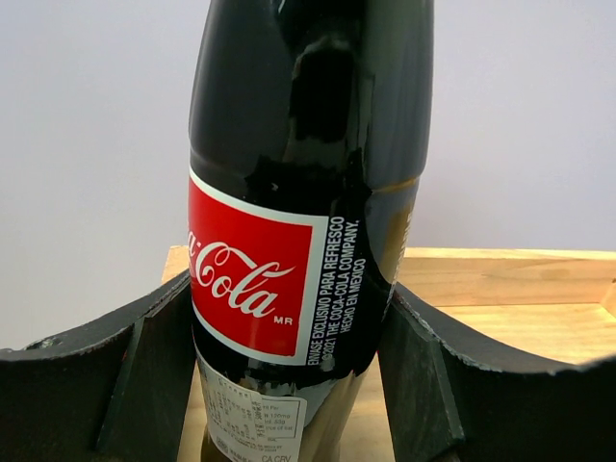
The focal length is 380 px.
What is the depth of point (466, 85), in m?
0.345
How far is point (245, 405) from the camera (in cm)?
11.1
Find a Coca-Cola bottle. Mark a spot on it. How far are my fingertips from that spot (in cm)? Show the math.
Where the fingertips would meet: pixel (291, 278), depth ≈ 14.9 cm
Coca-Cola bottle: pixel (313, 89), depth ≈ 7.1 cm
Ahead = object depth - fingertip depth = 7.1 - 14.9 = -7.8 cm
Right of the fingertips ≈ 0.7 cm
Down from the fingertips ≈ -4.5 cm
Distance = sqrt(ahead^2 + right^2 + down^2) = sqrt((-7.8)^2 + 0.7^2 + (-4.5)^2) = 9.0 cm
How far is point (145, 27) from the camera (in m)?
0.286
